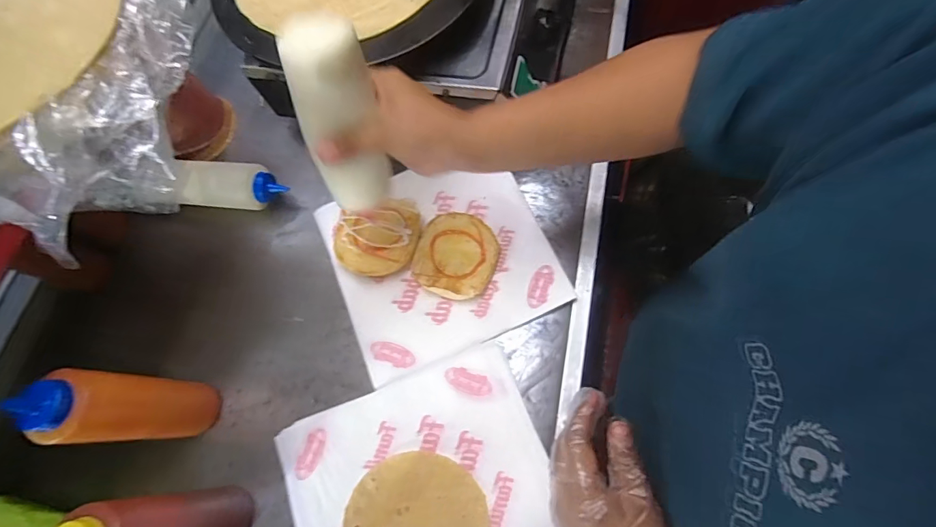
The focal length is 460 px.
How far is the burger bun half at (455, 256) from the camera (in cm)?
55.1
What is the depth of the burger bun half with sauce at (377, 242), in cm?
56.2
